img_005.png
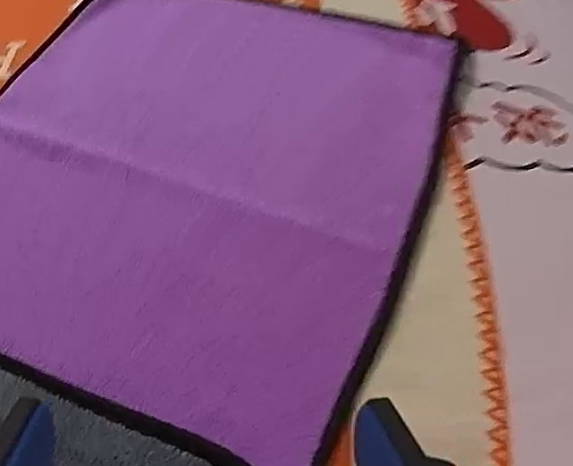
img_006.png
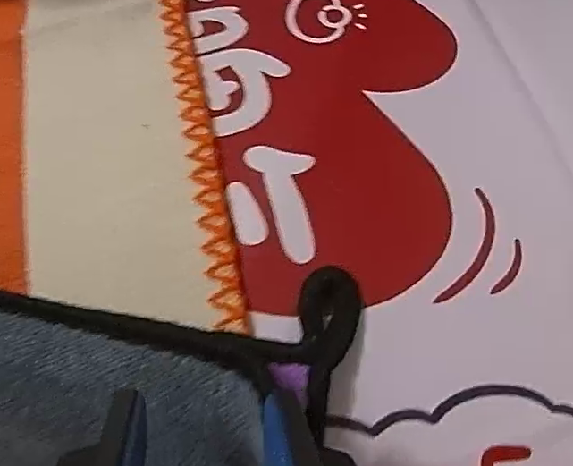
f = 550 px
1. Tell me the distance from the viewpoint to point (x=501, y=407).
171 millimeters
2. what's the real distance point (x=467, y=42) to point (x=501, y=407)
159 millimeters
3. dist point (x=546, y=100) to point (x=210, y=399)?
190 millimeters
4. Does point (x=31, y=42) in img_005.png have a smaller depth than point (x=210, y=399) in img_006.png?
no
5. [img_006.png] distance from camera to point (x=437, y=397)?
172 millimeters
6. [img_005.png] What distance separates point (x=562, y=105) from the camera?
355 millimeters
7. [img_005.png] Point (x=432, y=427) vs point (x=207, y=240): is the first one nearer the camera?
yes
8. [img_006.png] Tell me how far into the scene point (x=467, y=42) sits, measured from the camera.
234 millimeters
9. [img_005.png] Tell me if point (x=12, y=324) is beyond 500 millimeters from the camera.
no
